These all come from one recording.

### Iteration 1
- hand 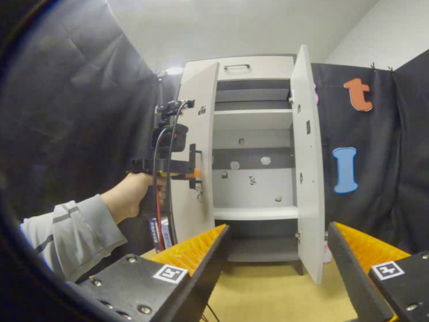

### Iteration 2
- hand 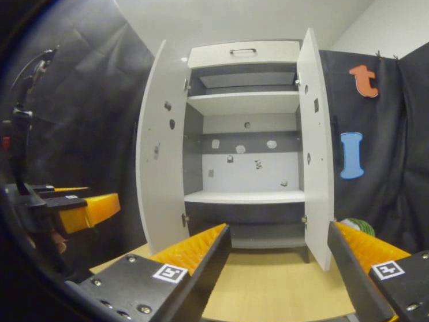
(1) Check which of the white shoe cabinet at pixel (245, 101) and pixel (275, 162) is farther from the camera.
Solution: My answer is pixel (275, 162).
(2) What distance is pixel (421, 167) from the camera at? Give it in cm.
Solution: 55.3 cm, roughly.
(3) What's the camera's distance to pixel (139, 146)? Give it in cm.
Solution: 51.7 cm from the camera.
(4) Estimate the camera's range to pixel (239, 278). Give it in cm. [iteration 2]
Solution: The depth is 62.3 cm.
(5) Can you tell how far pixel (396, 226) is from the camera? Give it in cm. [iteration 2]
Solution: Around 71.7 cm.
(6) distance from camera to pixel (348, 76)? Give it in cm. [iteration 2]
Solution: Approximately 84.1 cm.
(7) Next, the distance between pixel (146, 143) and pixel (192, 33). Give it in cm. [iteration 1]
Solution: I get 175.8 cm.
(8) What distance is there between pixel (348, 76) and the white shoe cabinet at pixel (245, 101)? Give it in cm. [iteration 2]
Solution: It's about 78.0 cm.
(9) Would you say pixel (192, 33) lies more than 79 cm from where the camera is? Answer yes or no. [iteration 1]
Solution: Yes
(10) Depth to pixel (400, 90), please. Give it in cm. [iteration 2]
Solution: I'd estimate 66.0 cm.
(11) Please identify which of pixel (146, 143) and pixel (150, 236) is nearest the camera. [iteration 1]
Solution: Pixel (150, 236) is the nearer one.
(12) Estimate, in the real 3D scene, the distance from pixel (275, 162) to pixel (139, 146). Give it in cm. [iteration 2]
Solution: Around 67.6 cm, point to point.
